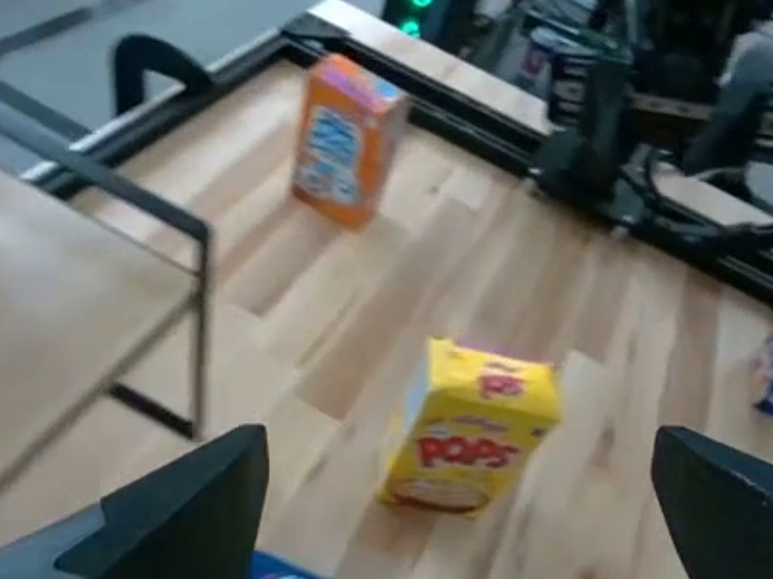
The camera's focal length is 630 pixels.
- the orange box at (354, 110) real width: 7.8 cm
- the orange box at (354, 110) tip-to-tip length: 12.4 cm
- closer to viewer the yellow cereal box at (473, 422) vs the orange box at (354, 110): the yellow cereal box
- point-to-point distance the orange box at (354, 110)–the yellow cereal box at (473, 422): 27.0 cm
